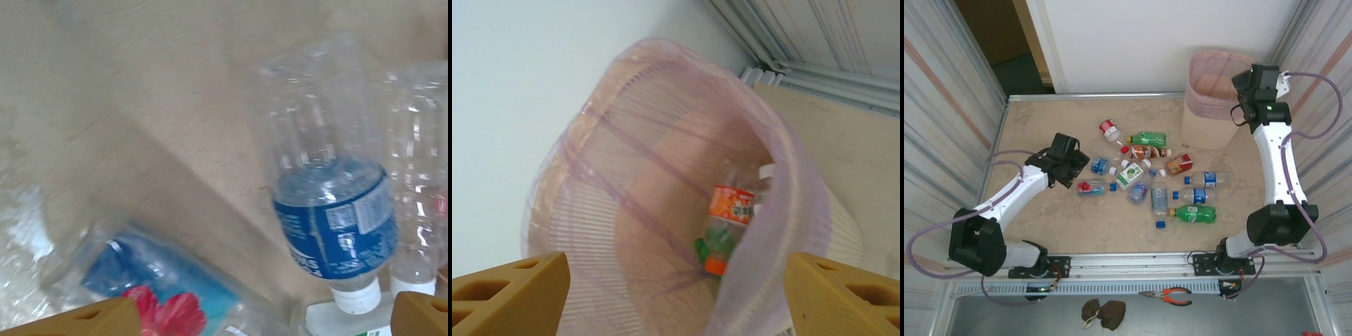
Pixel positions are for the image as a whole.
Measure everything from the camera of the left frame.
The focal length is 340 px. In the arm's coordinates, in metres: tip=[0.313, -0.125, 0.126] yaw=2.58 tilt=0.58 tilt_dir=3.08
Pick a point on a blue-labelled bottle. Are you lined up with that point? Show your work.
Blue-labelled bottle: pixel (333, 214)
Going straight down, the gripper lands at: (163, 215)
Gap right in the picture ~ 0.067 m
Gap up in the picture ~ 0.007 m
Picture right, in the arm's axes = (cos(yaw), sin(yaw)) = (cos(2.58), sin(2.58)) = (-0.846, 0.533)
Picture up, in the arm's axes = (-sin(yaw), cos(yaw)) = (-0.533, -0.846)
Move = gap right * picture right + gap up * picture up = 0.067 * (-0.846, 0.533) + 0.007 * (-0.533, -0.846) = (-0.060, 0.030) m
Target = tip + move = (0.313, -0.125) + (-0.060, 0.030) = (0.253, -0.095) m
Distance to move = sqrt((-0.060)**2 + 0.030**2) = 0.067 m
Lined up (within 0.02 m)? 0.067 >= 0.02, so no
